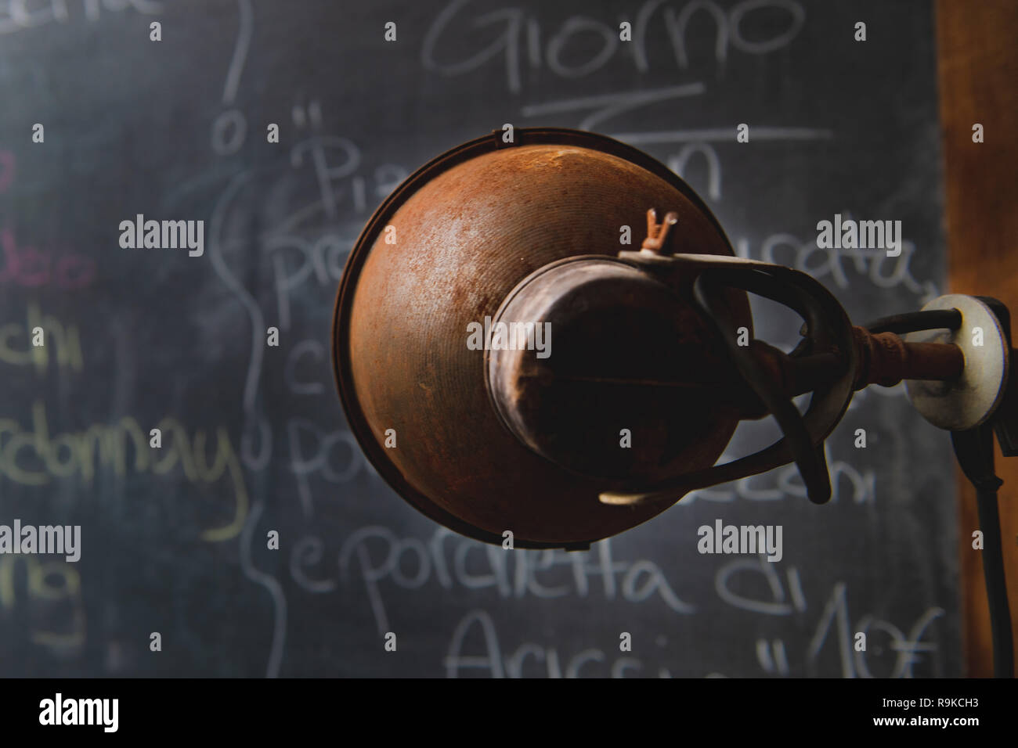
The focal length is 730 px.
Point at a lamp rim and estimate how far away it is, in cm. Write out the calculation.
Pixel: (366, 246)
Endpoints: (370, 460), (556, 127)
Apparent size = √((556 − 370)² + (460 − 127)²) = 381 px
True size ≈ 16.0 cm
Depth = focal length × true size ÷ apparent size = 730 × 16.0 ÷ 381 = 30.7 cm
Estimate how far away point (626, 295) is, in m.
0.228
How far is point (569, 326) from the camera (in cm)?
22.6
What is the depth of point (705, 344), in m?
0.236
